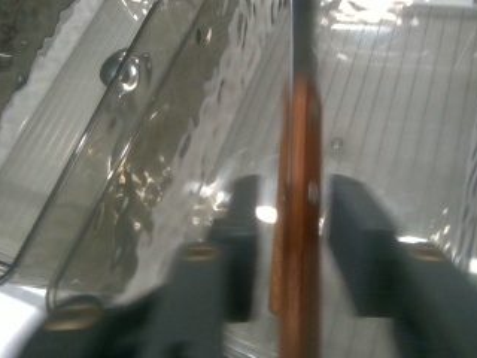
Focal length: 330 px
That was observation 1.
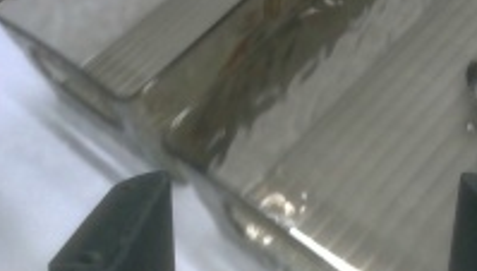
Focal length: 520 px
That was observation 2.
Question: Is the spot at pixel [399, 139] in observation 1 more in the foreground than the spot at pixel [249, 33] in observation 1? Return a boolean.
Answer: True

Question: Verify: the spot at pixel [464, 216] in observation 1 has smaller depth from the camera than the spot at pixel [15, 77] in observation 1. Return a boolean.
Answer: True

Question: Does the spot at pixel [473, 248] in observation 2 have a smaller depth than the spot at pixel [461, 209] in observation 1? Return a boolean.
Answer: True

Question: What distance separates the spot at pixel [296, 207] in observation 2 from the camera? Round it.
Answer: Roughly 27 cm

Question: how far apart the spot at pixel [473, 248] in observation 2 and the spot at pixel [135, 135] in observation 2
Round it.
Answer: Roughly 22 cm

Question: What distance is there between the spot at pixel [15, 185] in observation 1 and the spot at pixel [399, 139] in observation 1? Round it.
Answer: Roughly 28 cm

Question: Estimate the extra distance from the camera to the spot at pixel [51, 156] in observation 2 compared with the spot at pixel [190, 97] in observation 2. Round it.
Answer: Roughly 8 cm

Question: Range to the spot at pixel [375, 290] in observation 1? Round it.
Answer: Roughly 7 cm

